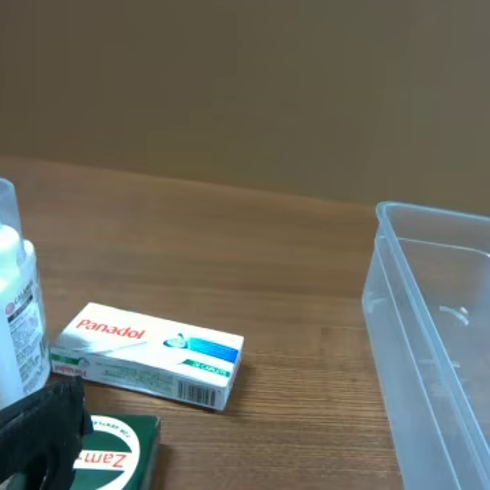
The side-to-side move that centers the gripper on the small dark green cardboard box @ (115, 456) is 0.095 m left.
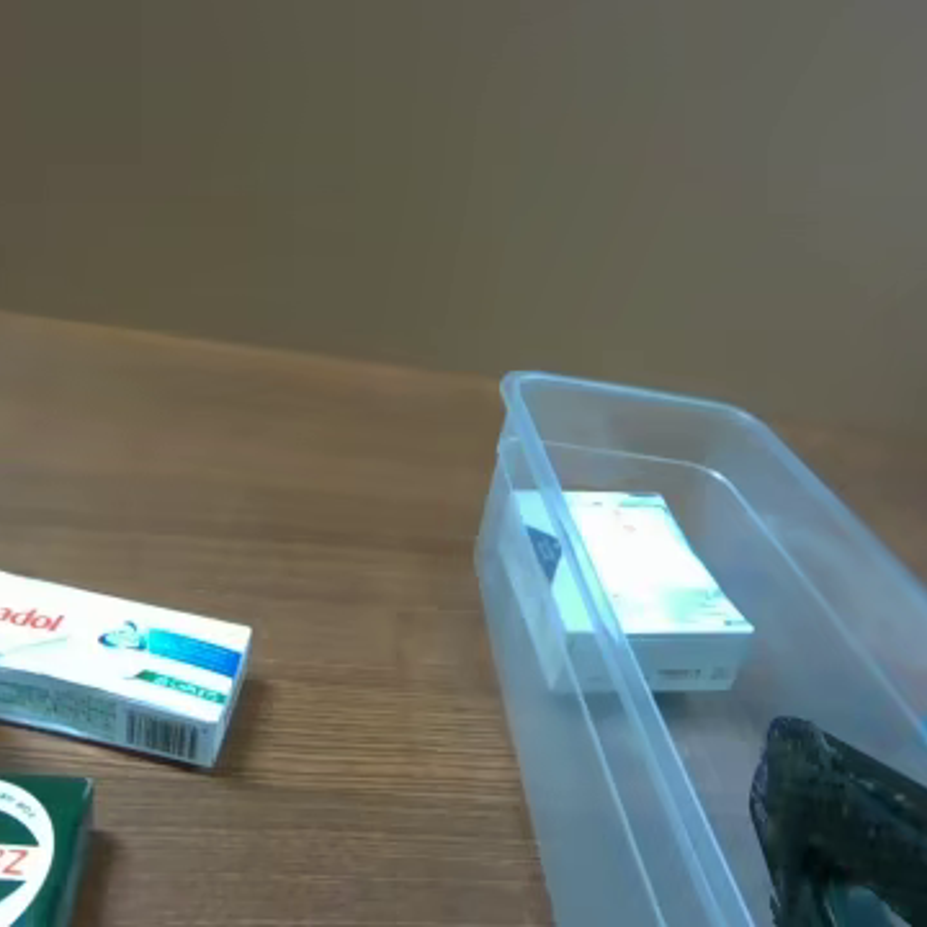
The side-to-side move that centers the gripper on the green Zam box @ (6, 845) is 0.096 m left.
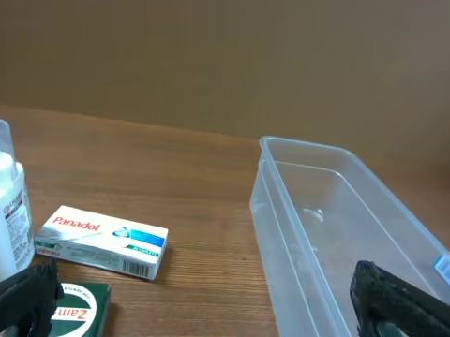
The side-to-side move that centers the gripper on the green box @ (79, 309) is 0.096 m left.
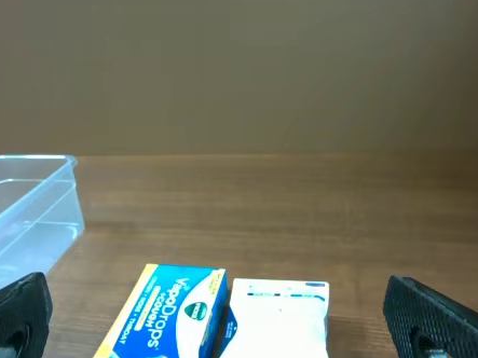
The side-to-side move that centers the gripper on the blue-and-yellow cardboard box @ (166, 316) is 0.049 m left.
